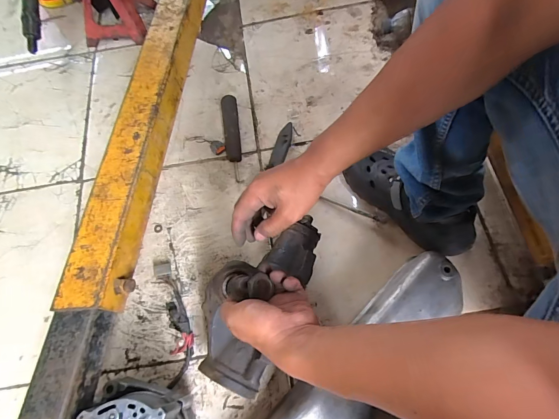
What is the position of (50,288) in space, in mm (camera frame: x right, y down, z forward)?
(-440, 152, 633)

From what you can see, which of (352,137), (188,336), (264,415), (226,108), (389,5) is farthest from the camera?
(389,5)

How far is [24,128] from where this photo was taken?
768 mm

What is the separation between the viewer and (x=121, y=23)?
0.84 metres

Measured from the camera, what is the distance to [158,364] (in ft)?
1.86

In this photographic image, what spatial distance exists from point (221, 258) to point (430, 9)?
0.51 metres

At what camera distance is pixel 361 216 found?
64.0 cm

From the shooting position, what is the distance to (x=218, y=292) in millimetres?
485

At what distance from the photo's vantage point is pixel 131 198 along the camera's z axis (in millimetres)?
522

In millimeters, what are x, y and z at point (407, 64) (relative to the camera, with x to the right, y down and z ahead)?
(117, -133, 302)

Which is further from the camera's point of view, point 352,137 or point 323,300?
point 323,300

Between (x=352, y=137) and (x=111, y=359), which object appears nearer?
(x=352, y=137)

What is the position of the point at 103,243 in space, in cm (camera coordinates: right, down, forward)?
(-26.0, 5.1, 48.9)

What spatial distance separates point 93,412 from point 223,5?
968 millimetres

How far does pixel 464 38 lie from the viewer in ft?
0.90

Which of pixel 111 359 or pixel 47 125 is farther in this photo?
pixel 47 125

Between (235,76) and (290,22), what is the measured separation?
0.710 feet

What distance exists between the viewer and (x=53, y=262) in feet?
2.13

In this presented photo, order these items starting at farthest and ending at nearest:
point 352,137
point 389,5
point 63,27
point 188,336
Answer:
point 63,27 > point 389,5 > point 188,336 > point 352,137

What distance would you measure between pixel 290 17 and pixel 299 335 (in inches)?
32.90

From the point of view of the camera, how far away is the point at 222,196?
69.4cm

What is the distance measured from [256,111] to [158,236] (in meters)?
0.36

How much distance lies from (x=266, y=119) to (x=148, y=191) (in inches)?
12.93
